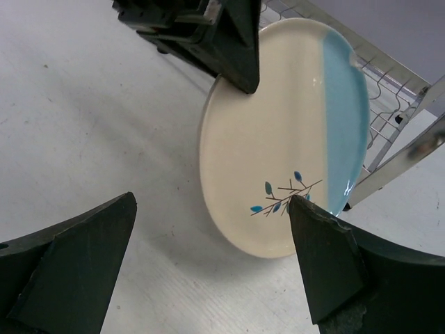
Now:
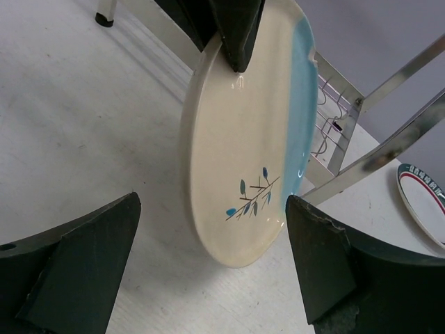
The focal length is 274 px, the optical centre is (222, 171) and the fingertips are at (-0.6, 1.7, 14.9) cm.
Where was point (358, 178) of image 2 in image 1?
[401, 170]
